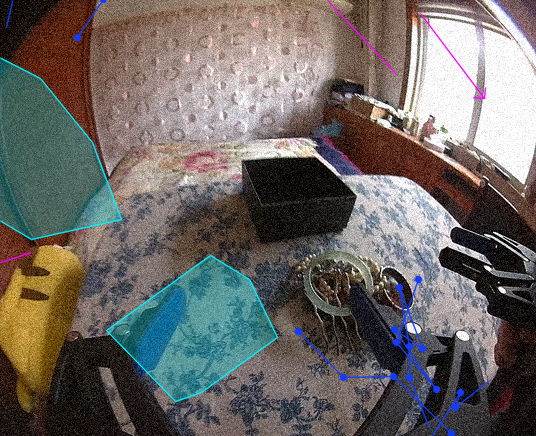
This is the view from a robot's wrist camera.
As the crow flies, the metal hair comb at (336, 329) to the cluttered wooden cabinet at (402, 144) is 1.56 metres.
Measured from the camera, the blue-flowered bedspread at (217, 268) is 0.22 metres away.
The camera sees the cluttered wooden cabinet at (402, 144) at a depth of 1.20 metres.
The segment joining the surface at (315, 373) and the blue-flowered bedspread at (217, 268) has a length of 0.15 metres.
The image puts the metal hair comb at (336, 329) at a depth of 0.17 metres.
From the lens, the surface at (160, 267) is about 0.22 metres away.
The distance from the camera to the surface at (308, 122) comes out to 2.05 metres.
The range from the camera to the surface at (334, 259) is 0.21 metres.
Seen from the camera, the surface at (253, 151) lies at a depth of 1.24 metres.
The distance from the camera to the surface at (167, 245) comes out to 0.24 metres.
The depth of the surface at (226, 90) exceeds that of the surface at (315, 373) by 1.51 metres.
